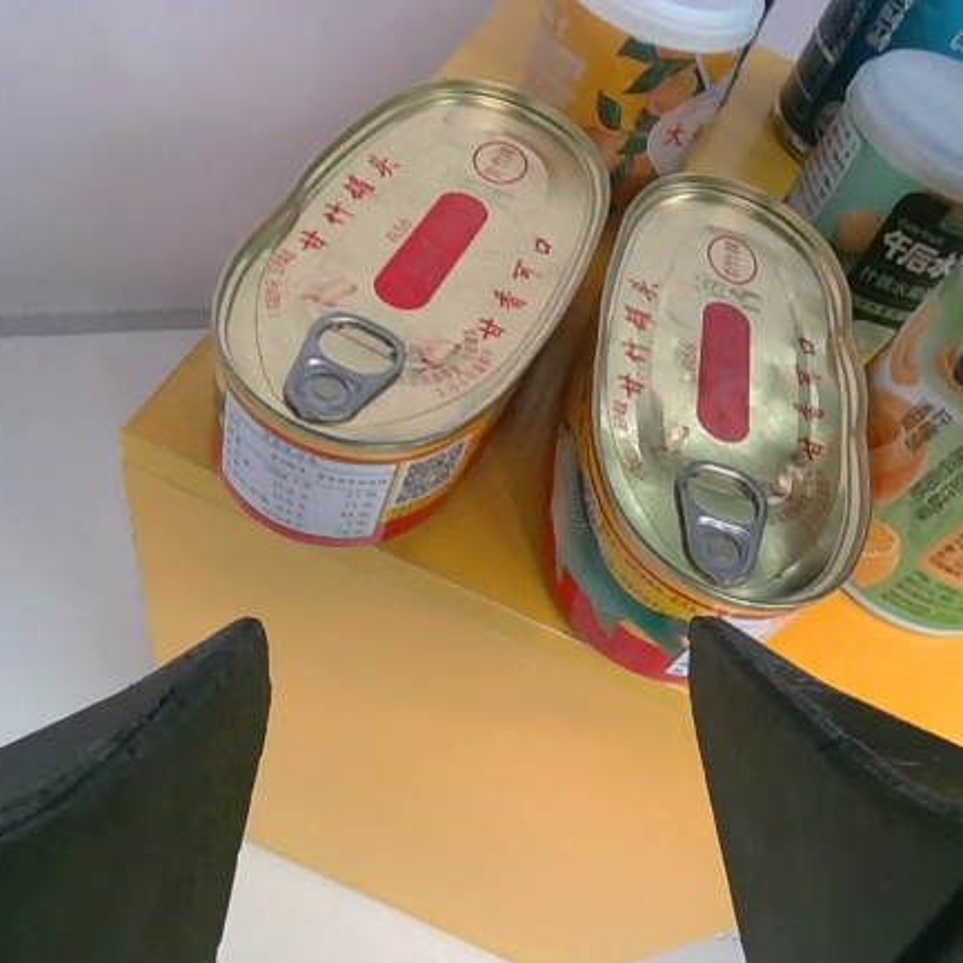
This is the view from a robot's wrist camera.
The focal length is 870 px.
**Question:** Give a pixel on any oval tins, and its distance along the optical axis in inches. Not visible? Then just say "null".
**Answer:** 405,290, 8.0 inches

